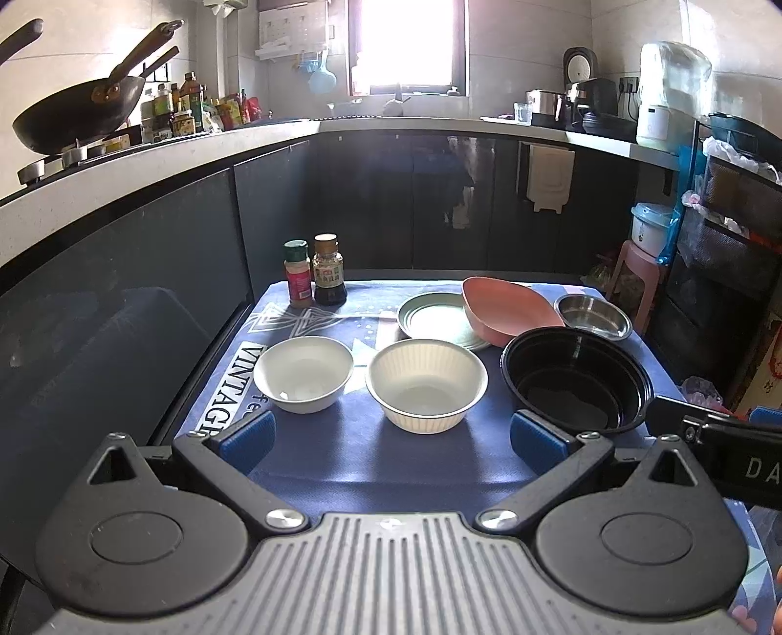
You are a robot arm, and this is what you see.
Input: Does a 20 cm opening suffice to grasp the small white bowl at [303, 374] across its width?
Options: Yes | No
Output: Yes
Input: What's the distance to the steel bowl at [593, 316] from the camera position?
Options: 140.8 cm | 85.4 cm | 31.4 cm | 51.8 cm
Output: 51.8 cm
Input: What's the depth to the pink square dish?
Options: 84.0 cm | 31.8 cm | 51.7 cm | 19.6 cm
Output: 51.7 cm
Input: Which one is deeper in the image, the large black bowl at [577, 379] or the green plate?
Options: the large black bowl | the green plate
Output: the green plate
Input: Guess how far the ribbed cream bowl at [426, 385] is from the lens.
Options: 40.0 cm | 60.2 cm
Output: 40.0 cm
